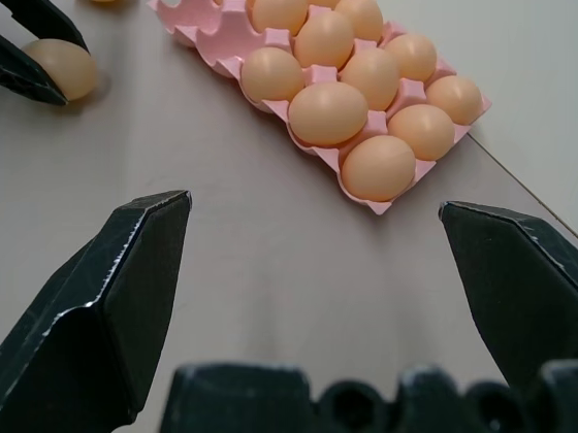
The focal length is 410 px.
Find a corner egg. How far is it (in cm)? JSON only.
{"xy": [379, 167], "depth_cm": 24.1}
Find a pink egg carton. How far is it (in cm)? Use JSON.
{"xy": [221, 31], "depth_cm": 30.4}
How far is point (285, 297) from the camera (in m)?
0.231
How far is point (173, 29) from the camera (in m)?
0.310
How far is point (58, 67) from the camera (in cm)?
25.2
